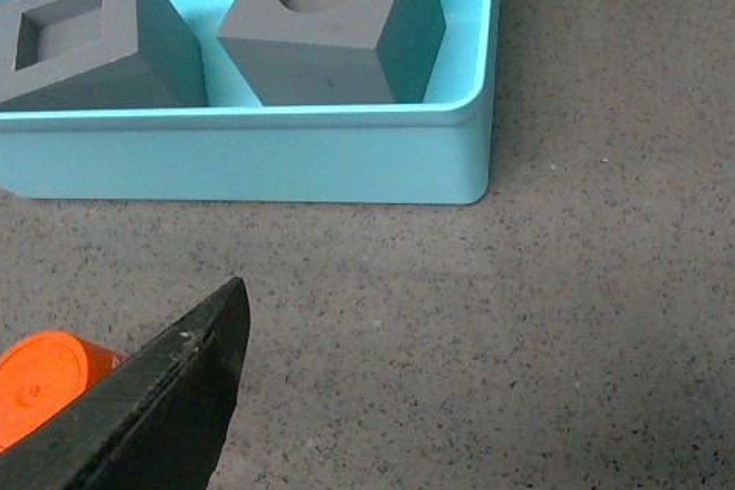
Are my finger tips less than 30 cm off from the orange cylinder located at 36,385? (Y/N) Y
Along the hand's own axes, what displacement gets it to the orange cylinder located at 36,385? 16.0 cm left; 12.0 cm down; 8.0 cm forward
